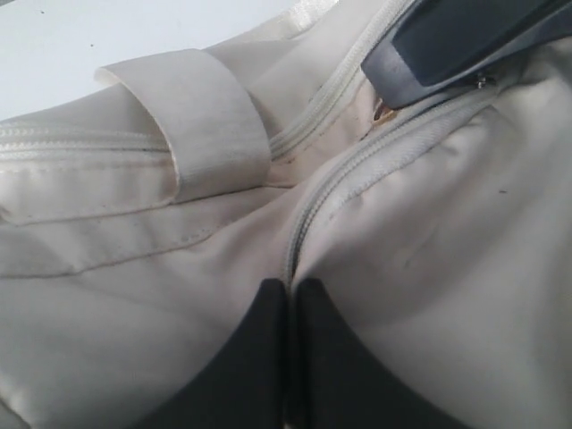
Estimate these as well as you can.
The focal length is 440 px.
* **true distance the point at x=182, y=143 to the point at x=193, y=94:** 19 mm
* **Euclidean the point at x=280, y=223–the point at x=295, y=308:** 42 mm
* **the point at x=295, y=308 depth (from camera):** 106 mm
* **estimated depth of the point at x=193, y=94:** 140 mm
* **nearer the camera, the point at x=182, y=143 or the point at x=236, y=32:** the point at x=182, y=143
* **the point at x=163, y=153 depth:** 130 mm
